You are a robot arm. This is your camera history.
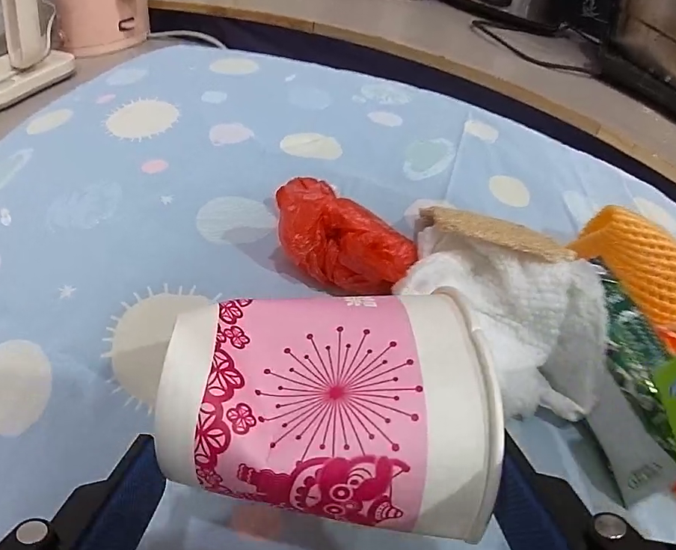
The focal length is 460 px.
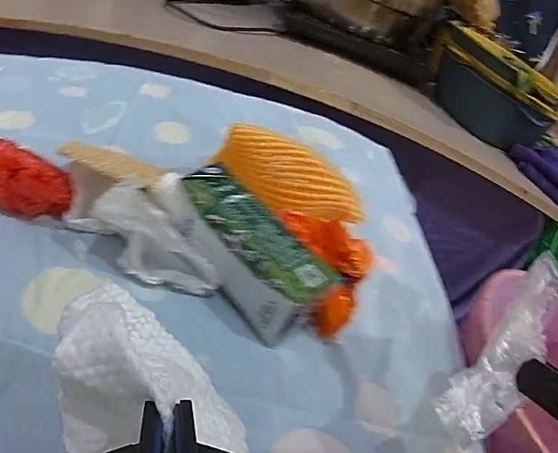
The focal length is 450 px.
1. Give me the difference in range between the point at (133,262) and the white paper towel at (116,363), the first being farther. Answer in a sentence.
The point at (133,262) is farther from the camera than the white paper towel at (116,363) by 14.6 cm.
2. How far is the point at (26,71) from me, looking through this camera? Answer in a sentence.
Measured from the camera, the point at (26,71) is 44.9 cm away.
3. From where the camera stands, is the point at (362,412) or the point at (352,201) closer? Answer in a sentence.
In this photo, of the point at (362,412) and the point at (352,201), the one closer to the camera is the point at (362,412).
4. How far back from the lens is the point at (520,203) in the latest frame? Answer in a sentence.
Relative to the camera, the point at (520,203) in the latest frame sits at a depth of 72.4 cm.
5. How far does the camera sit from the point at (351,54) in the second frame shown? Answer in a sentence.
Seen from the camera, the point at (351,54) in the second frame shown lies at a depth of 74.6 cm.
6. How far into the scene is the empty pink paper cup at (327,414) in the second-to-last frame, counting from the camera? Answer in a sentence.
Along the camera's viewing axis, the empty pink paper cup at (327,414) in the second-to-last frame is 10.4 cm out.
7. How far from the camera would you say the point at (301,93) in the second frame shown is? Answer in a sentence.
Relative to the camera, the point at (301,93) in the second frame shown sits at a depth of 57.3 cm.
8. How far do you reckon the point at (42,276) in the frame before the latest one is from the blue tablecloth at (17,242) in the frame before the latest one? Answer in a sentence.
The Euclidean distance from the point at (42,276) in the frame before the latest one to the blue tablecloth at (17,242) in the frame before the latest one measures 4.1 cm.
